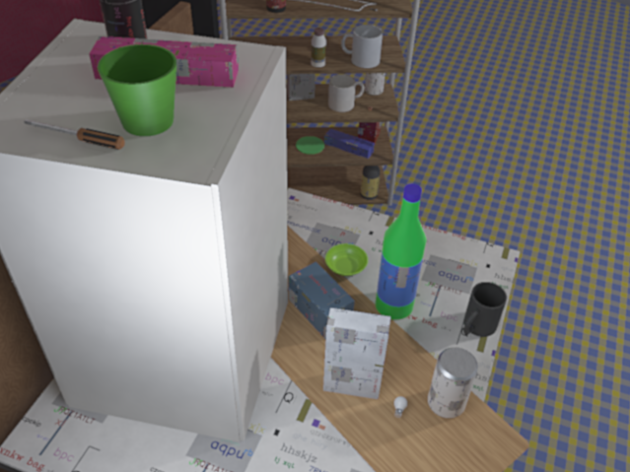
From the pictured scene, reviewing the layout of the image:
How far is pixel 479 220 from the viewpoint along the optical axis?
2535mm

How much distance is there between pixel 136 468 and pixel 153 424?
0.260ft

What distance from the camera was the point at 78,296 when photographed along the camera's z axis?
0.935 m

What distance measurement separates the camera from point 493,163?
2.780m

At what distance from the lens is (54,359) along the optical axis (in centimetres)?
106.8

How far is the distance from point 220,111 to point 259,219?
0.622 feet

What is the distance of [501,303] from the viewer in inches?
50.51

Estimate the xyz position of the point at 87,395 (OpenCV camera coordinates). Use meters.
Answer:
(-0.375, 0.263, 1.129)

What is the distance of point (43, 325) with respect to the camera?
1007 mm

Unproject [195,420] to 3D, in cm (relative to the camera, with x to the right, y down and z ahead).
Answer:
(-19.3, 29.9, 111.0)

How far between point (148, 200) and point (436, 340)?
0.704 metres

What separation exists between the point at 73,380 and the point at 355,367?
0.458 meters

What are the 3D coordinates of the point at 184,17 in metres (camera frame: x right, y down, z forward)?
(-0.259, -0.436, 1.363)

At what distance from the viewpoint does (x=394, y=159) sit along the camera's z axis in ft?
7.959

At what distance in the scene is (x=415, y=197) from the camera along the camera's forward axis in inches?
44.41

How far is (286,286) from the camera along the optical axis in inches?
51.04

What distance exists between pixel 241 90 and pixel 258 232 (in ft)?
0.690

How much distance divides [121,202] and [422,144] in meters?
2.206
